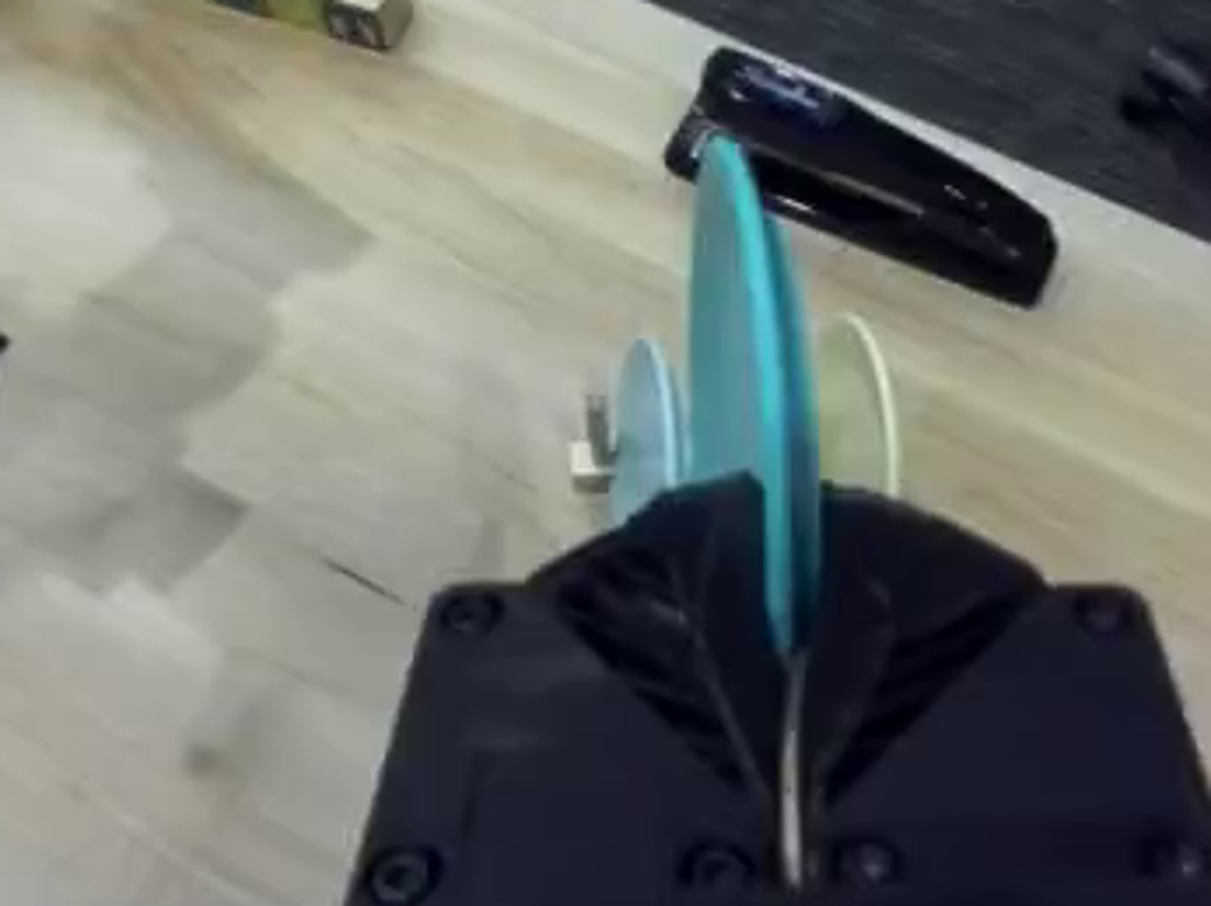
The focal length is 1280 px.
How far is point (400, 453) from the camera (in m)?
0.531
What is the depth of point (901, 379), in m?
0.562
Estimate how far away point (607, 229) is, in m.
0.584
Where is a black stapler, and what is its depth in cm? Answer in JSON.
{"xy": [852, 176], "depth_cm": 56.2}
